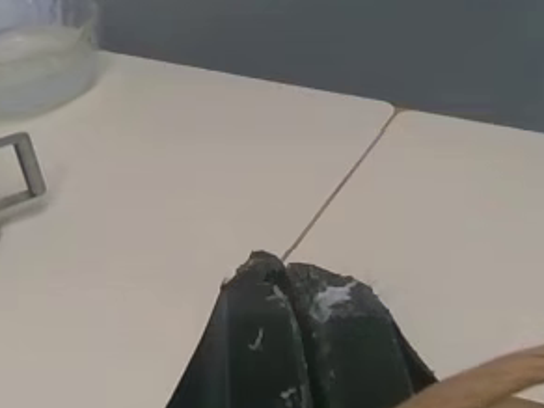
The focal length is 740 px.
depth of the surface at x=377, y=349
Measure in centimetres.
Close to 7 cm.
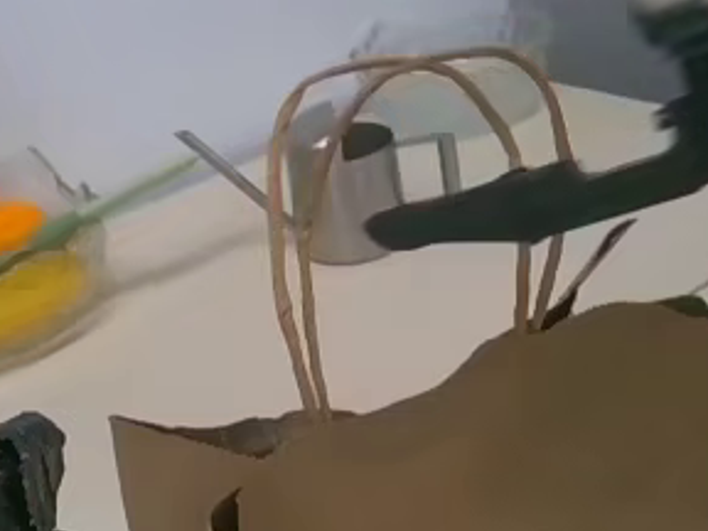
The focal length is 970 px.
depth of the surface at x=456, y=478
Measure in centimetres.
Close to 28 cm.
